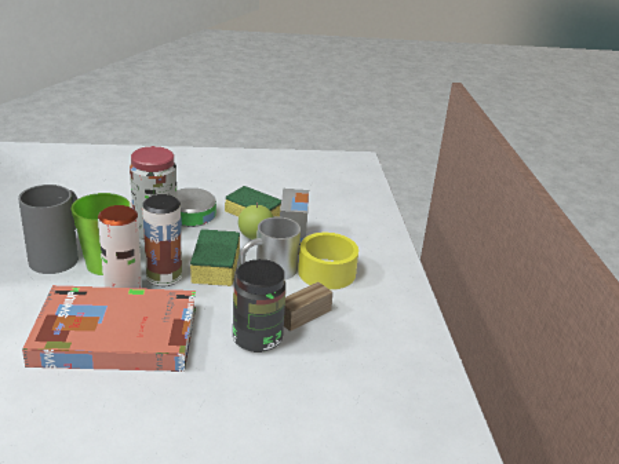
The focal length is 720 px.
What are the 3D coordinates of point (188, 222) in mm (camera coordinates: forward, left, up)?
(1230, 206, 17)

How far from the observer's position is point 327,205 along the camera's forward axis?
4.388ft

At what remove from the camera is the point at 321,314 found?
105.2 centimetres

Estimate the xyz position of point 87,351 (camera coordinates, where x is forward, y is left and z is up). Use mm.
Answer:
(915, 278, -150)

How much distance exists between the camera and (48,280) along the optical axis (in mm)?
1084

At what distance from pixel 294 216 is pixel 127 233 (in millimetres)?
274

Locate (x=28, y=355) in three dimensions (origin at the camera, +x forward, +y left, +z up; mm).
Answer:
(915, 351, -155)

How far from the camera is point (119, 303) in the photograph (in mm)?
1000

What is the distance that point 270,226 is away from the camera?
1.140 meters

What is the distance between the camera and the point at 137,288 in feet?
3.386

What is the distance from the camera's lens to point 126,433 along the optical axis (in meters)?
0.844

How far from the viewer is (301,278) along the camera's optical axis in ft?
3.709

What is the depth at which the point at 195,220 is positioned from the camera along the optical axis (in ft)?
4.036

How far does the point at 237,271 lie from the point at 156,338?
0.446 feet
